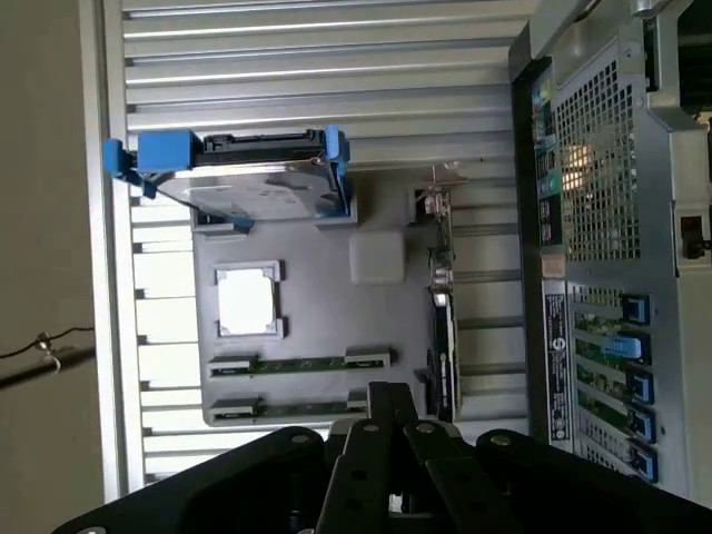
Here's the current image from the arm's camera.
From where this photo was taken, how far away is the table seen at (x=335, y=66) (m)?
0.374 meters

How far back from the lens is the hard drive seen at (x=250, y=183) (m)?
0.238 meters

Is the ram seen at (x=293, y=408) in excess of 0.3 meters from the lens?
yep

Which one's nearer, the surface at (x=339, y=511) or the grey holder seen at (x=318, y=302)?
the surface at (x=339, y=511)

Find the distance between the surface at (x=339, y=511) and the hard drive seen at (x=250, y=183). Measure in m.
0.195 meters

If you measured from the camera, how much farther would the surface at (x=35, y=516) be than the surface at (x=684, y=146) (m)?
1.113 meters

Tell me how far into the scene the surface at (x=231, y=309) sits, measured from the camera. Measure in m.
0.352 meters

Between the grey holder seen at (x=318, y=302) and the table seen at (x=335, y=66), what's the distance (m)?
0.202 meters

